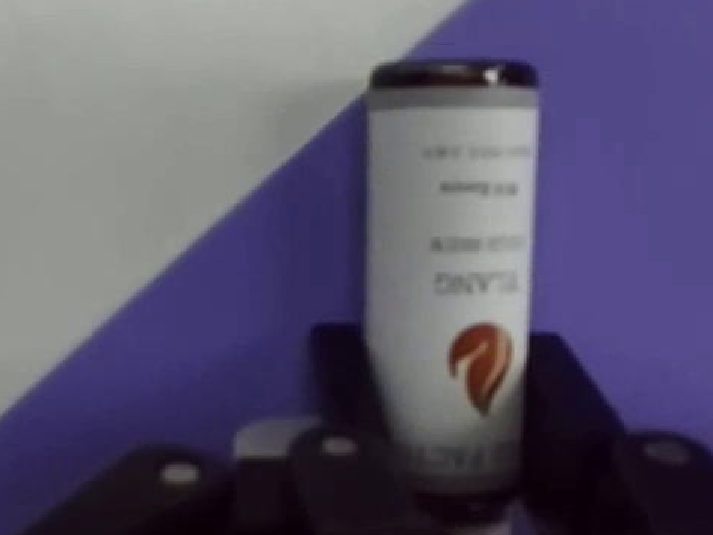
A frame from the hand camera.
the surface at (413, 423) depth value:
15.3cm
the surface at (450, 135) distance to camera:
14.9cm
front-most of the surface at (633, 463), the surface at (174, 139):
the surface at (633, 463)
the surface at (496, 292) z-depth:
15.2cm
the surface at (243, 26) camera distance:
16.9cm
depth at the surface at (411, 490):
15.5cm
